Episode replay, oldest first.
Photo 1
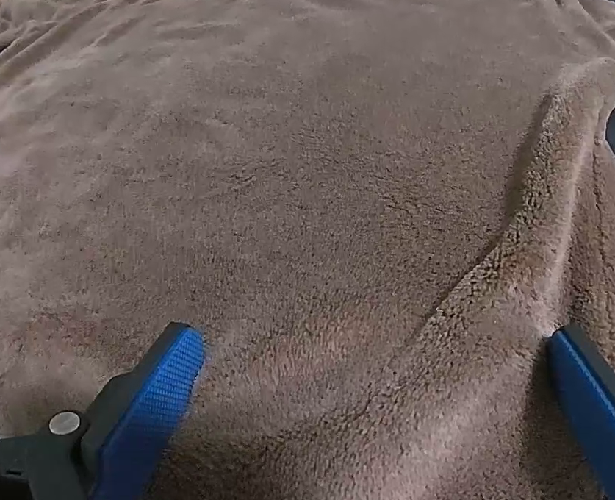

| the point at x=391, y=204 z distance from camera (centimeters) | 15.0 |
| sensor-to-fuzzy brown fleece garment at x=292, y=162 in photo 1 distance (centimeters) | 17.4 |
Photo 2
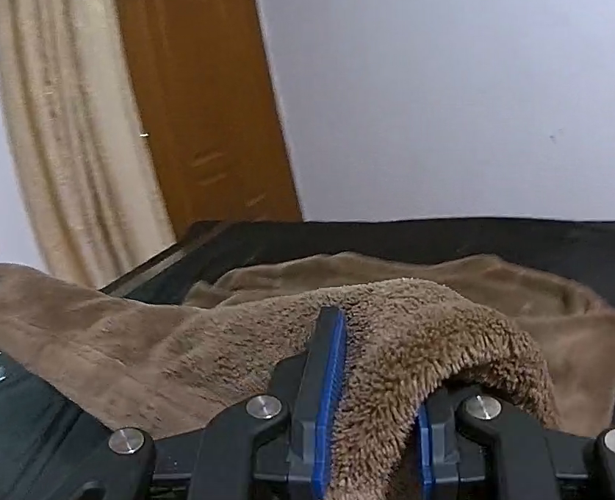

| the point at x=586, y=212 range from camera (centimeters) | 149.3 |
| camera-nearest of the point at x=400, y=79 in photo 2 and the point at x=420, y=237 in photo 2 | point at x=420, y=237 in photo 2 |
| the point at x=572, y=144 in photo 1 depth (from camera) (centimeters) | 14.0 |
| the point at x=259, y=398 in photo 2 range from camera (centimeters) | 8.5 |
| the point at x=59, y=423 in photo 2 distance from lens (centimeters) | 43.5 |
